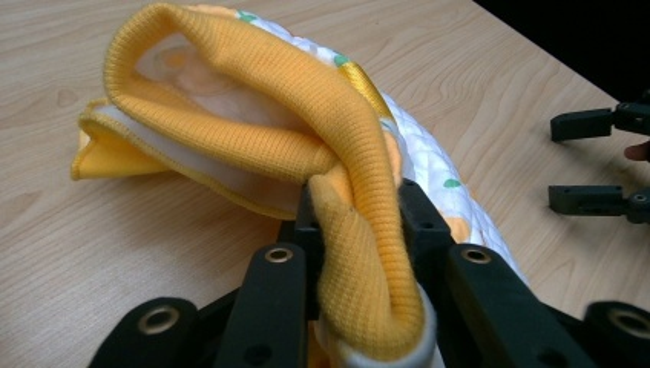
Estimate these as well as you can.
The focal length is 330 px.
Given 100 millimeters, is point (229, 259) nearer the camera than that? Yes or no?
No.
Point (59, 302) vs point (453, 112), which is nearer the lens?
Point (59, 302).
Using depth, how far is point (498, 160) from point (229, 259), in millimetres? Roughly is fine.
213 millimeters.
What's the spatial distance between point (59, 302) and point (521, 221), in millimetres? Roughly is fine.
271 millimeters.
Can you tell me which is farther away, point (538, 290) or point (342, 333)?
Point (538, 290).
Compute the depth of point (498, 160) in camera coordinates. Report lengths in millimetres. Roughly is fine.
259 millimeters.
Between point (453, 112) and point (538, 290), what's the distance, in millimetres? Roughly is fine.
148 millimeters.
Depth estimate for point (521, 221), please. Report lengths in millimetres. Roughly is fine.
231 millimeters.
